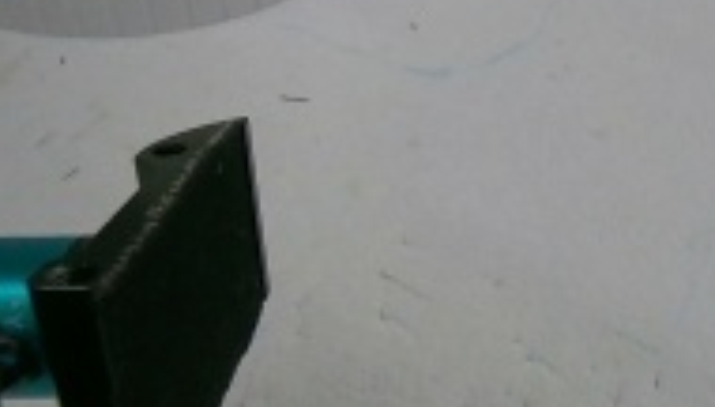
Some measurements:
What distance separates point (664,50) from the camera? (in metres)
0.24
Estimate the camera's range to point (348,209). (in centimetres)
20
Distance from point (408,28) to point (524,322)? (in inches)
4
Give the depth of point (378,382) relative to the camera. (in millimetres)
173
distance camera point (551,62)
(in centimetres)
23
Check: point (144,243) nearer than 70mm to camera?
No.
